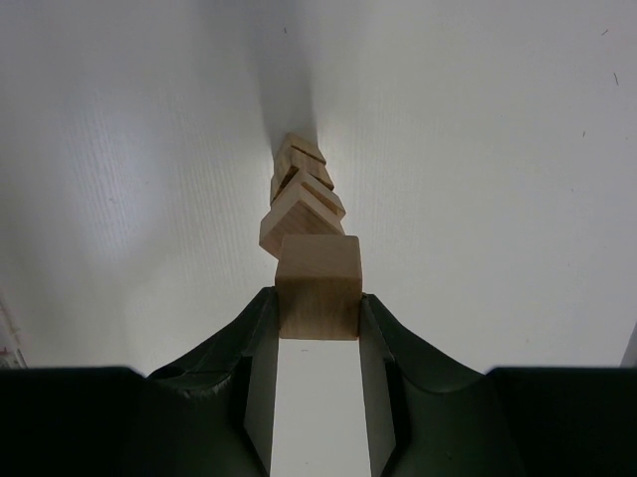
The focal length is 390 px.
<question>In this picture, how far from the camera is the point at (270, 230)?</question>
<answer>The camera is 18.1cm from the point at (270, 230).</answer>
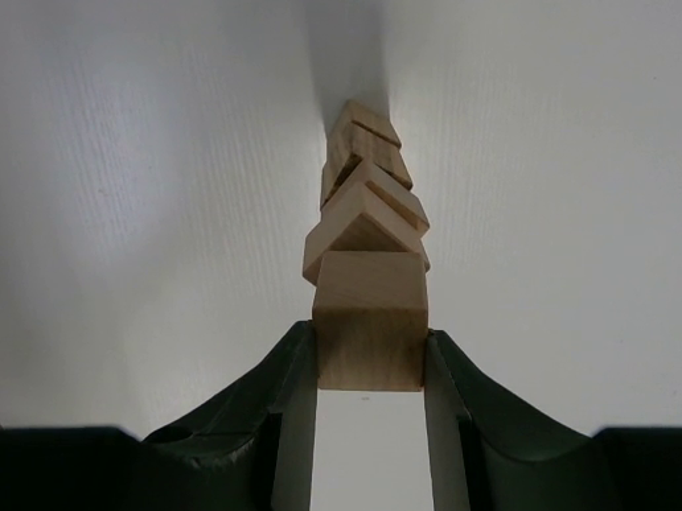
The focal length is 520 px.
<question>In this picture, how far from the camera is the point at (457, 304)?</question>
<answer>The camera is 38.0cm from the point at (457, 304).</answer>
